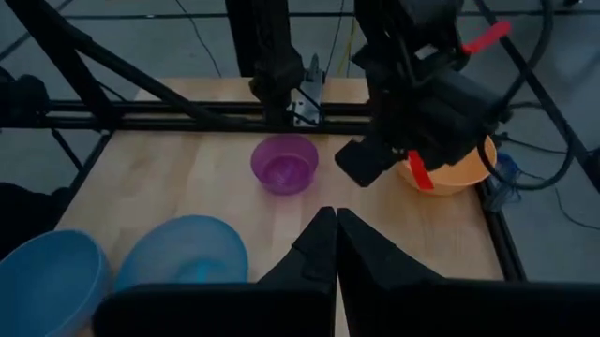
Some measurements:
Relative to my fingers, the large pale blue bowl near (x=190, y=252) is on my left.
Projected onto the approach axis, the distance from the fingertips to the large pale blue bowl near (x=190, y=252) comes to 29.3 cm.
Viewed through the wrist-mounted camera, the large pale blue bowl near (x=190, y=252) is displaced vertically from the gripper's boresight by 22.6 cm down.
